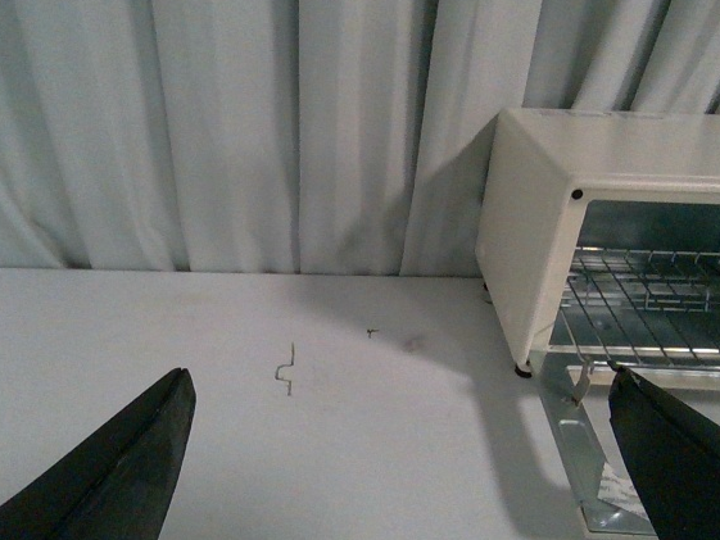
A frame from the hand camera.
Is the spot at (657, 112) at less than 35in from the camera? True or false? True
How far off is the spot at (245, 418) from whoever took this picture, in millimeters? The spot at (245, 418) sits about 426mm away.
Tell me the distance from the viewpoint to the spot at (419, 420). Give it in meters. Somewhere near 0.432m.
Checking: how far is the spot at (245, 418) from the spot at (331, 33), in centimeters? It's about 33.9cm.
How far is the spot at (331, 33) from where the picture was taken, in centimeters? About 44.4cm.
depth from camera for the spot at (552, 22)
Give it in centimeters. Close to 46.9cm.
